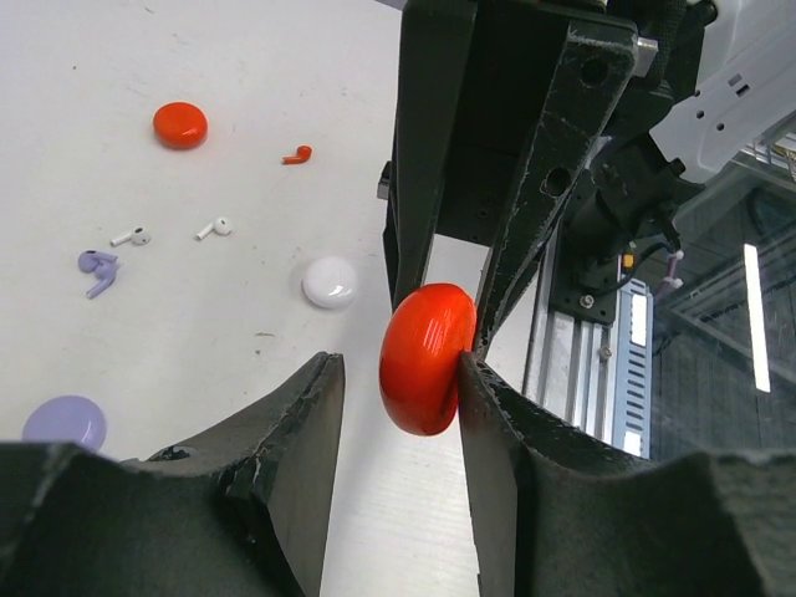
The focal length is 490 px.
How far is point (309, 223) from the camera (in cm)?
47.0
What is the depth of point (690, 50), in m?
0.244
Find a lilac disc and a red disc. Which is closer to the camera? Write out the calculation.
Lilac disc: at (65, 417), depth ≈ 34.0 cm
Red disc: at (180, 123), depth ≈ 46.4 cm
Comparison: 34.0 < 46.4
Closer: lilac disc
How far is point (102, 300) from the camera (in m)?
0.397
